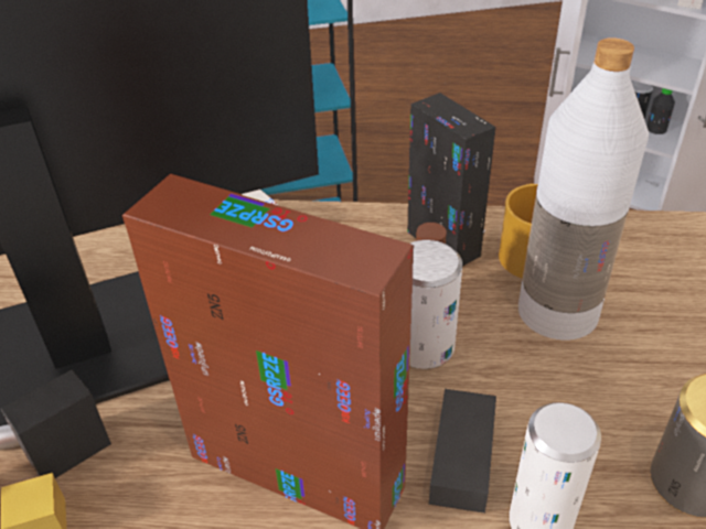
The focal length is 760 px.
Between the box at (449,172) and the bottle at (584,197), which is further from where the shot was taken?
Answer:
box
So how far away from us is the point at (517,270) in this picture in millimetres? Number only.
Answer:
864
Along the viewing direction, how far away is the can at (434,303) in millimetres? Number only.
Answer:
704
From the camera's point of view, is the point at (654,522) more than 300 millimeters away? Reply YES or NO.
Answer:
YES
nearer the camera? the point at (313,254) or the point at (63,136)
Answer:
point at (313,254)
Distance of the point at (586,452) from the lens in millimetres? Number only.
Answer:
536
